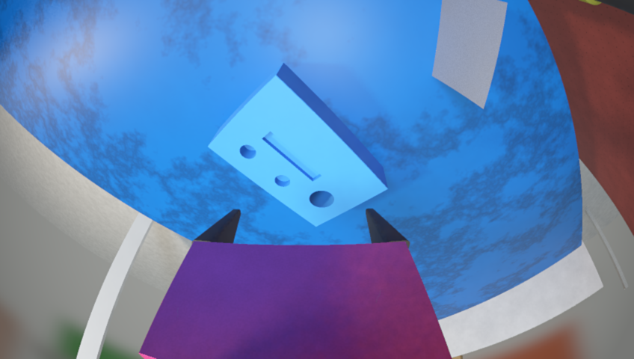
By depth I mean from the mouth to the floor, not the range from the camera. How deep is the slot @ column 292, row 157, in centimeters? Around 0.6 cm
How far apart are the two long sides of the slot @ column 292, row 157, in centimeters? Around 1.3 cm
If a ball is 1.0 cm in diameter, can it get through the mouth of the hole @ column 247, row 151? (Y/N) Y
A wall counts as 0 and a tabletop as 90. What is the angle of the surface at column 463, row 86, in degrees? Around 18 degrees
